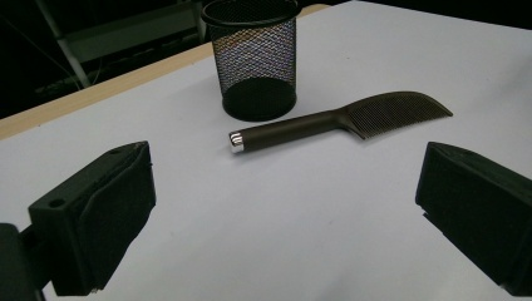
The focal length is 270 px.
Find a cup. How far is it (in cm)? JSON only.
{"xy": [251, 24], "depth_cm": 21.4}
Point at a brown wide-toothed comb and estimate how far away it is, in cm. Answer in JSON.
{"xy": [384, 112], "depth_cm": 26.7}
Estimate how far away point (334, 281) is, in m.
0.162
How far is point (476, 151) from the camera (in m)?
0.232
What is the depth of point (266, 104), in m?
0.272
